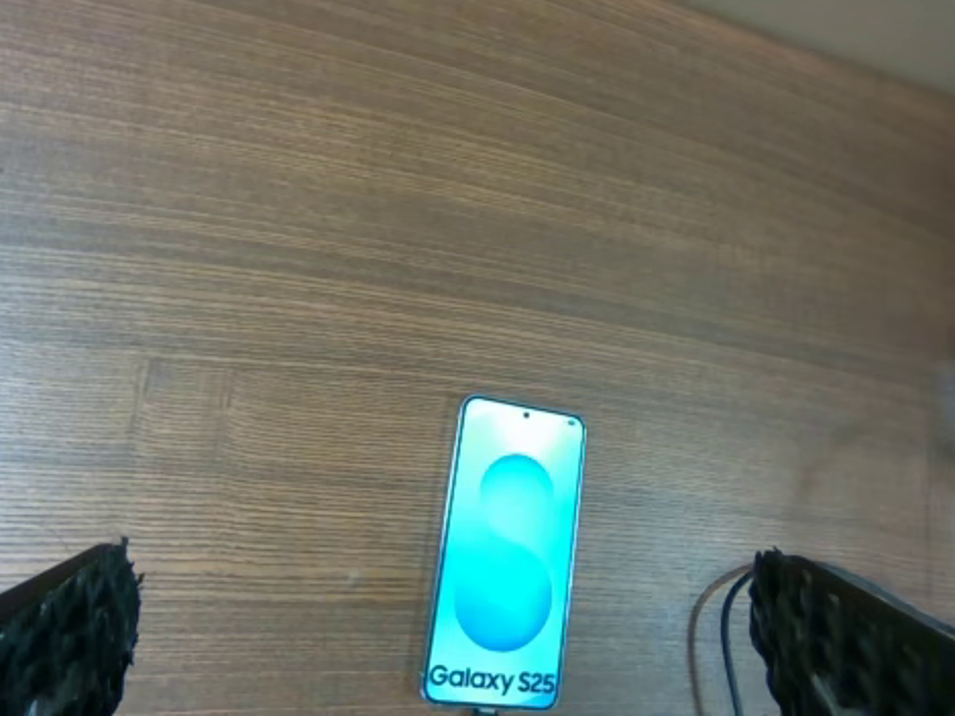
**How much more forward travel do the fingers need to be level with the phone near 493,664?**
Around 0.145 meters.

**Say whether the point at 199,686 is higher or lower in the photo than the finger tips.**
Lower.

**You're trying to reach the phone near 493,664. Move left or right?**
Right.

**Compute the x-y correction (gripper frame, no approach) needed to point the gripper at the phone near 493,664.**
Right 0.018 meters, down 0.200 meters.

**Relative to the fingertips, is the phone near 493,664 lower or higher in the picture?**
Lower.

